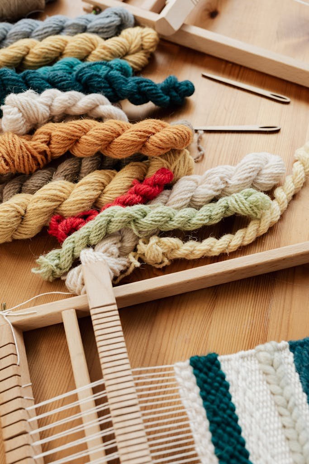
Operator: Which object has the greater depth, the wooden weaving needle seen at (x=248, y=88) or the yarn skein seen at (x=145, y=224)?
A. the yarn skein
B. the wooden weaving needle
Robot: B.
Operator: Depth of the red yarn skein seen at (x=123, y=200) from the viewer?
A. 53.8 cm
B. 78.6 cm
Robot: A.
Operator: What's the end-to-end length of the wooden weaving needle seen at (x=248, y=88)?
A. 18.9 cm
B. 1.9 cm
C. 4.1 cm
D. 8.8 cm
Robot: D.
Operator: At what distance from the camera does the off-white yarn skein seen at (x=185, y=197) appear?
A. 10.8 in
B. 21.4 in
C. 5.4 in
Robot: B.
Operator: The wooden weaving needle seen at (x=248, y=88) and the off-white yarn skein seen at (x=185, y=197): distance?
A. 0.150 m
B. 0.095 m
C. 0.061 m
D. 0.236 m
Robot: A.
